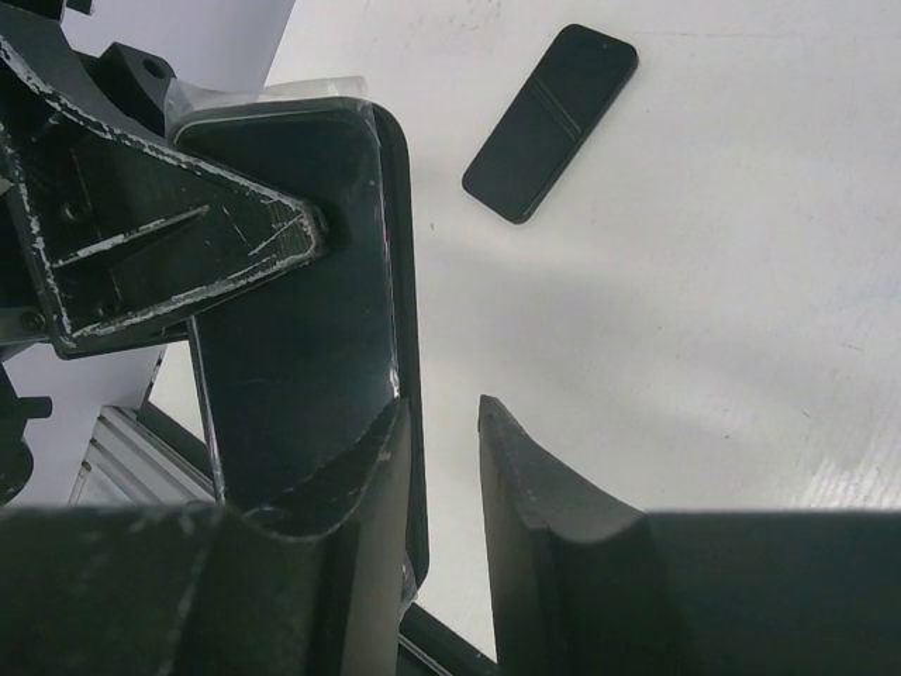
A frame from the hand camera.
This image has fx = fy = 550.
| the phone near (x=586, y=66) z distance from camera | 385 mm |
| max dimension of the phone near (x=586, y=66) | 142 mm |
